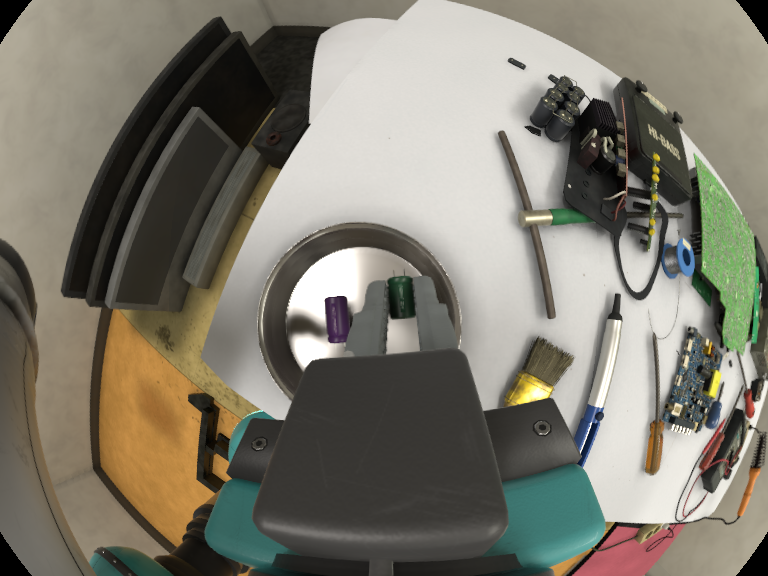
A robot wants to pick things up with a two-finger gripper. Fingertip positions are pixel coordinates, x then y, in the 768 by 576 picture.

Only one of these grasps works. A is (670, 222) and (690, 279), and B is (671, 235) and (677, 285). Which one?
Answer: B

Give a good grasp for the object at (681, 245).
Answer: [[667, 233], [677, 286]]

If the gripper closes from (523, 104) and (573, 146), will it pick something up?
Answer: Yes

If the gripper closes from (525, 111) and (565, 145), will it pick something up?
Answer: Yes

